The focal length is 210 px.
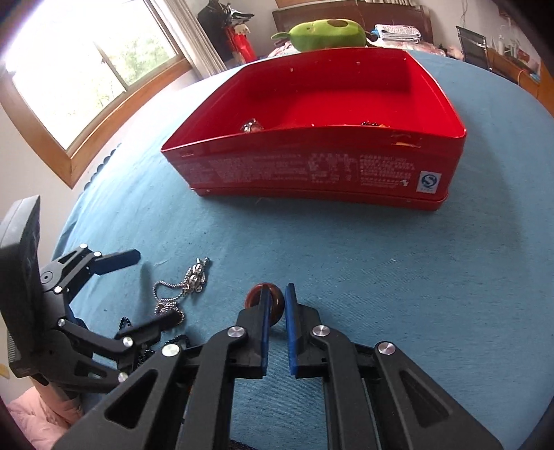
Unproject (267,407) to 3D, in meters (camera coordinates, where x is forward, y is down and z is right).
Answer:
(0.102, 0.108, -0.006)

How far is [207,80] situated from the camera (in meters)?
0.582

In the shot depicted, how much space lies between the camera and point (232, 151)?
0.474 ft

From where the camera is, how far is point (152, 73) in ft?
3.704

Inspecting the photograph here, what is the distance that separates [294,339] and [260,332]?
0.015m

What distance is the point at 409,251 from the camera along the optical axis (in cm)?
12.2

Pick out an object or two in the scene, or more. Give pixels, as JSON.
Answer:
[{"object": "ring", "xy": [255, 294]}]

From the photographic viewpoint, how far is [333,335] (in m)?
0.075

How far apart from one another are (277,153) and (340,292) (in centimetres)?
9.9

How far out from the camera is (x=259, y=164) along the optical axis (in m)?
0.149

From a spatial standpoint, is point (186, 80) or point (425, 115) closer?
point (425, 115)

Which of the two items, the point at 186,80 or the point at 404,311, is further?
the point at 186,80

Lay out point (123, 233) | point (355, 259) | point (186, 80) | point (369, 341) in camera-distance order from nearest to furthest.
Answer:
point (369, 341) → point (355, 259) → point (123, 233) → point (186, 80)

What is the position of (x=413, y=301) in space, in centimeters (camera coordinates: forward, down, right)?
(10.6, 4.0, 8.4)

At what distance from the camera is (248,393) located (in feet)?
0.362

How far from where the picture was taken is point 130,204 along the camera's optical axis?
27.7cm

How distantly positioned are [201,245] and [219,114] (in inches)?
6.84

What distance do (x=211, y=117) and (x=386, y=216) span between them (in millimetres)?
224
